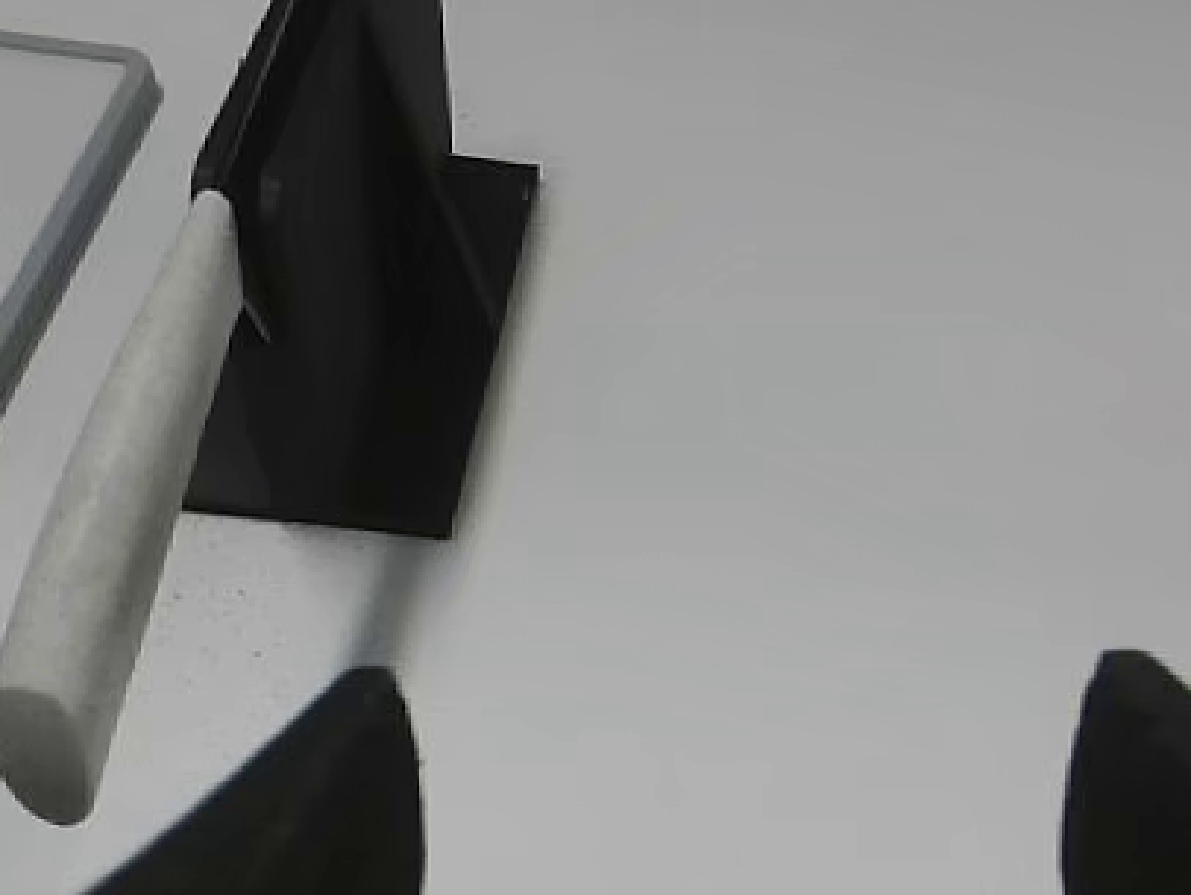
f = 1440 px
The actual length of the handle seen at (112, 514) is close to 13.1 cm.
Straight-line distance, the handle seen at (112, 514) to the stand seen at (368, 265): 14.9 cm.
